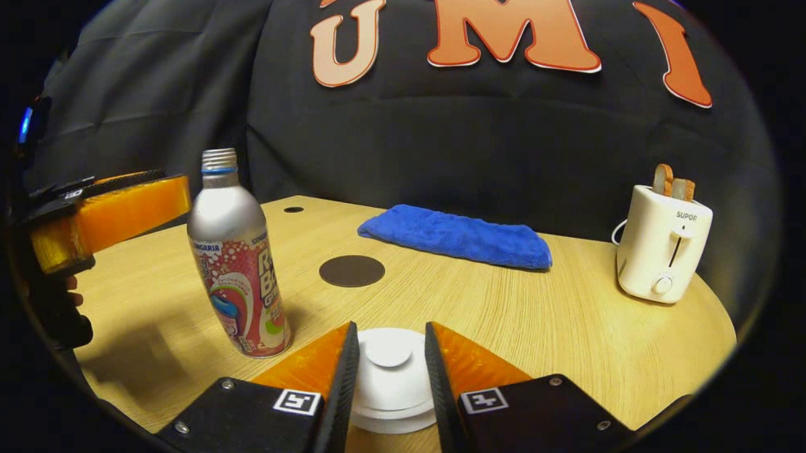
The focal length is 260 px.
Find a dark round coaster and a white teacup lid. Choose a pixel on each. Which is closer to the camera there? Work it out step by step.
Dark round coaster: pixel (352, 270), depth ≈ 34.8 cm
White teacup lid: pixel (393, 394), depth ≈ 10.2 cm
Compare the depths: 10.2 < 34.8
Closer: white teacup lid
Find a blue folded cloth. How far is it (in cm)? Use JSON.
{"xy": [459, 237], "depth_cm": 43.4}
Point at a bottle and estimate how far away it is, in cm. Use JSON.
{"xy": [235, 264], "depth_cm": 15.3}
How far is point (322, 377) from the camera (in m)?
0.089
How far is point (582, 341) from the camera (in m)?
0.178
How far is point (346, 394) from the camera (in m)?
0.083
